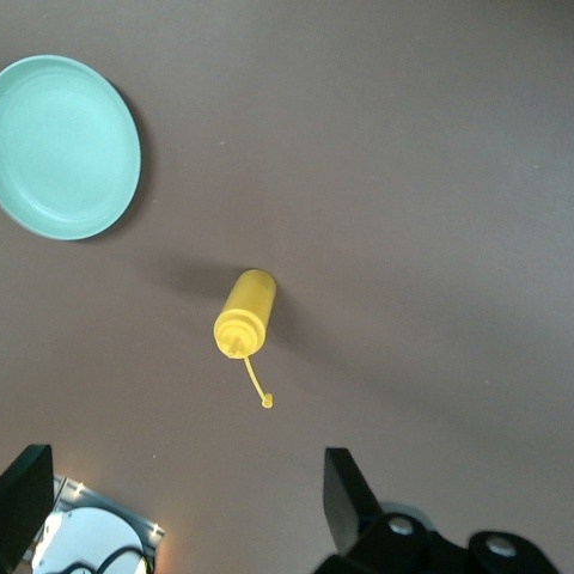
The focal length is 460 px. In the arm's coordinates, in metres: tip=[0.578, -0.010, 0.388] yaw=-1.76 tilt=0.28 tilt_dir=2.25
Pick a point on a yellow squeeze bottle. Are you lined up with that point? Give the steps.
Yellow squeeze bottle: pixel (242, 319)
Where the gripper would land: (272, 232)
Offset right in the image: about -0.016 m
Offset up in the image: about -0.051 m
Image right, in the arm's axes = (cos(yaw), sin(yaw)) = (cos(-1.76), sin(-1.76)) = (-0.188, -0.982)
Image up, in the arm's axes = (-sin(yaw), cos(yaw)) = (0.982, -0.188)
Move = offset right * image right + offset up * image up = -0.016 * (-0.188, -0.982) + (-0.051) * (0.982, -0.188) = (-0.047, 0.025) m
Target = tip + move = (0.578, -0.010) + (-0.047, 0.025) = (0.531, 0.015) m
Length of the move = sqrt((-0.047)^2 + 0.025^2) = 0.053 m
Lined up (within 0.02 m)? 0.053 >= 0.02, so no
